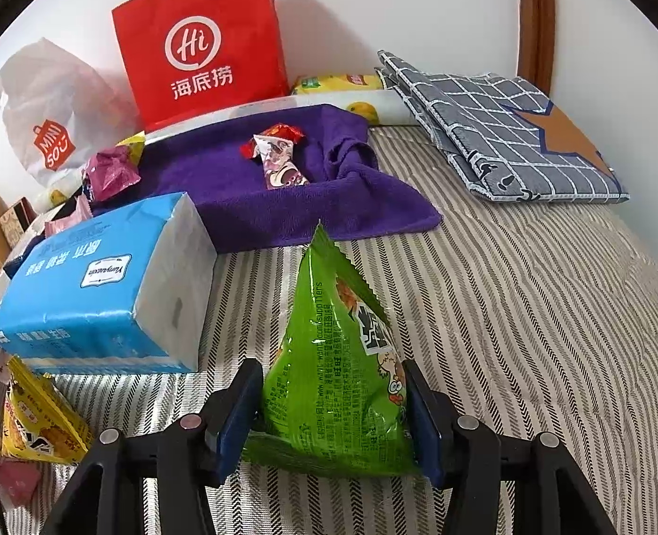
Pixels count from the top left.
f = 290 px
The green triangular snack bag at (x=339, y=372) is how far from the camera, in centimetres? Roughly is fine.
8
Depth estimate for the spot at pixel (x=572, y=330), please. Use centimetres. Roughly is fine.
12
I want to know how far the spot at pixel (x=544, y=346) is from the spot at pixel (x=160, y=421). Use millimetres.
197
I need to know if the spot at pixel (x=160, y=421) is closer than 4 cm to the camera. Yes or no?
No
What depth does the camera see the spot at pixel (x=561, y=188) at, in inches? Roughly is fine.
8
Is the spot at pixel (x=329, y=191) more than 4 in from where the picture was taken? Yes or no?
Yes
